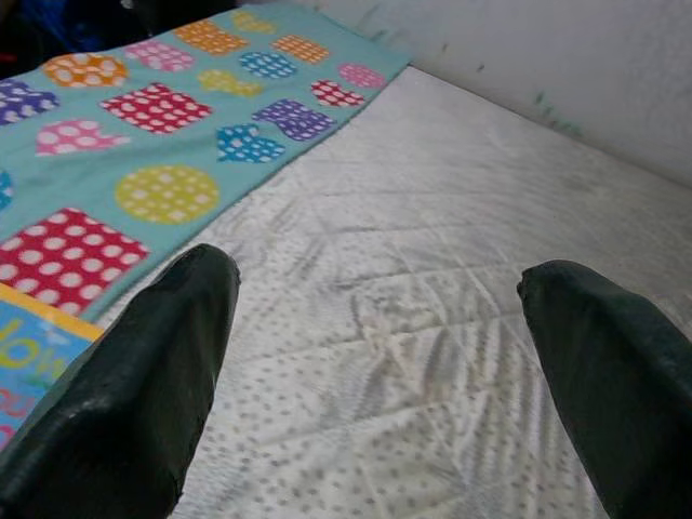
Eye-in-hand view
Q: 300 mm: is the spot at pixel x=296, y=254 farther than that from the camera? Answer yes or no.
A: yes
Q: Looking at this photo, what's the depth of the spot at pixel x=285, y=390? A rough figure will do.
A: approximately 479 mm
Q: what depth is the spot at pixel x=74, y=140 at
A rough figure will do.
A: approximately 669 mm
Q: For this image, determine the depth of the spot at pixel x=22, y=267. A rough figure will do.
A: approximately 494 mm
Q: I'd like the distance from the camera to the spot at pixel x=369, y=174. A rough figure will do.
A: approximately 836 mm
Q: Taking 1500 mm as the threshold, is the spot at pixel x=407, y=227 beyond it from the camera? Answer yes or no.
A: no
